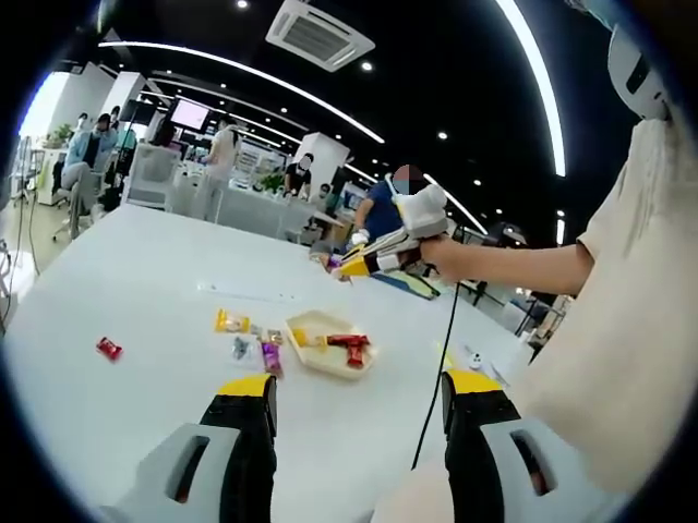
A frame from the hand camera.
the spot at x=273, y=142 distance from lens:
5.277 m
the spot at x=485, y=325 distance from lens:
1.344 m
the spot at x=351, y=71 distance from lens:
2.423 m
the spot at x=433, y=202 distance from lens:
0.311 m
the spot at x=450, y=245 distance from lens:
0.331 m
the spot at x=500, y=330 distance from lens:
1.380 m
